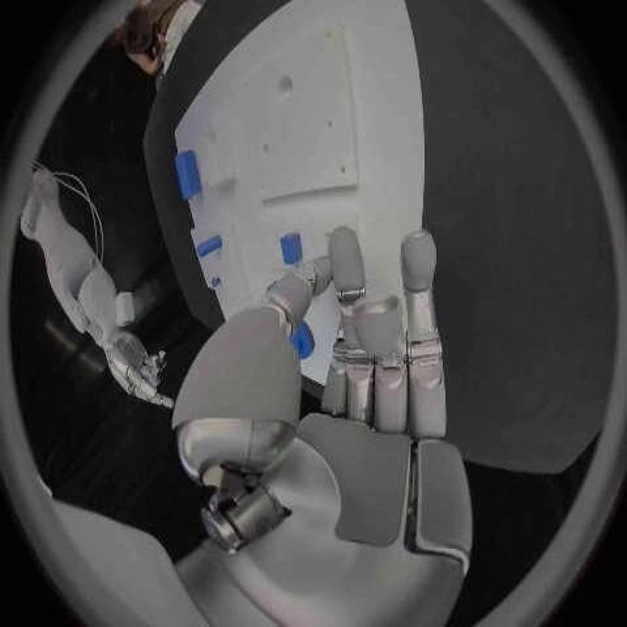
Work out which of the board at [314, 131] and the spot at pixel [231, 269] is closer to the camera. Pretty sure it's the board at [314, 131].
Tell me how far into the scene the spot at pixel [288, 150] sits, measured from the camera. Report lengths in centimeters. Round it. 13cm.
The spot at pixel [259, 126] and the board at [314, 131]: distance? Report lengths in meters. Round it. 0.07m or so.
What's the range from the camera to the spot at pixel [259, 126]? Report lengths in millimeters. Approximately 131mm.
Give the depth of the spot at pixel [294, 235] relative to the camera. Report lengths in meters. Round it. About 0.16m from the camera.
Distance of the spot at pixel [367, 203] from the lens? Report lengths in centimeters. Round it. 13cm from the camera.
